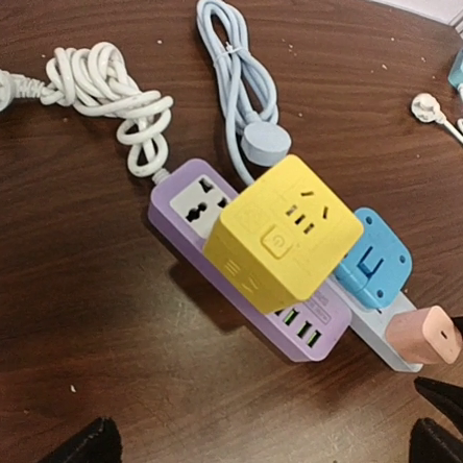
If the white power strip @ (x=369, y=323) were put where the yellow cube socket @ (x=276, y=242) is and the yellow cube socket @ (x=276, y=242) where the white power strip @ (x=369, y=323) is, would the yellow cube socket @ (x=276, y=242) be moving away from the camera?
yes
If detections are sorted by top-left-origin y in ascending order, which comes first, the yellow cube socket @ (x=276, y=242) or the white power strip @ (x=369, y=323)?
the yellow cube socket
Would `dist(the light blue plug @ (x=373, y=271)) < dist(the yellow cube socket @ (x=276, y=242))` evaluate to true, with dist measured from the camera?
no
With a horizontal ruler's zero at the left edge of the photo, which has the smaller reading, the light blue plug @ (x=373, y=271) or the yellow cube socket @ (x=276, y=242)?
the yellow cube socket
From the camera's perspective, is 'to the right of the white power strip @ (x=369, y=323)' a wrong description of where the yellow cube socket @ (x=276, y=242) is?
yes
